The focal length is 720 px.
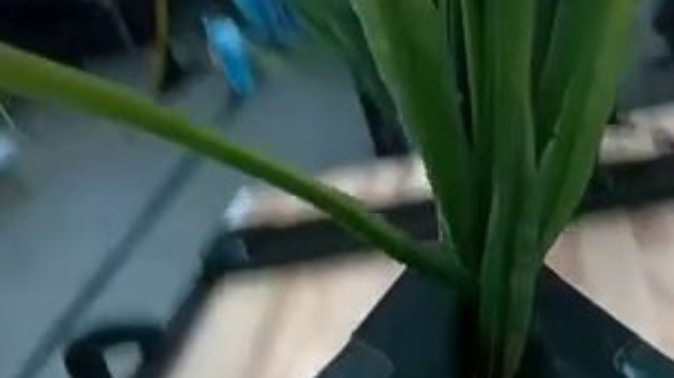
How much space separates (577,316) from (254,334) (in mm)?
585

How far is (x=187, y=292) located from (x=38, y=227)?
113.22 inches

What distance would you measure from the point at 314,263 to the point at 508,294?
2.086ft

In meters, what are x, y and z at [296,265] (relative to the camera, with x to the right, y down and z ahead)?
(-0.037, 0.075, 0.721)

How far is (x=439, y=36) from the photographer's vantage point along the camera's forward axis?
0.300 feet

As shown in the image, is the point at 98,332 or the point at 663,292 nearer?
the point at 663,292

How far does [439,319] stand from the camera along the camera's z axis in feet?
0.260

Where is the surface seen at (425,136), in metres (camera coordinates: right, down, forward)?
(0.012, -0.007, 0.093)

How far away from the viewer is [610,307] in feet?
1.711

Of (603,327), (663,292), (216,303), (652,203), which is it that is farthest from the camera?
(216,303)

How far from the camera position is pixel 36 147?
4.414 m

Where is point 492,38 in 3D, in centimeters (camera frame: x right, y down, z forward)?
(1.9, -1.9, 8.7)

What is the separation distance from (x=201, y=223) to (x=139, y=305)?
0.490m

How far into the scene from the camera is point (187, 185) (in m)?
3.257

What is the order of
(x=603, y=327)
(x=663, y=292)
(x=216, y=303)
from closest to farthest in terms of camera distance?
1. (x=603, y=327)
2. (x=663, y=292)
3. (x=216, y=303)

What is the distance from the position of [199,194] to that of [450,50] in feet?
10.132

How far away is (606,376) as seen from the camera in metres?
0.065

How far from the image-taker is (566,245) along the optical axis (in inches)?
23.96

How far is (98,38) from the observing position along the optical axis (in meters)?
4.845

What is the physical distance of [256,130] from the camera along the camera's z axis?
11.523 ft

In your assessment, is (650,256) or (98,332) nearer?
(650,256)

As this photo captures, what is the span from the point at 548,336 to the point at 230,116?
378.5cm
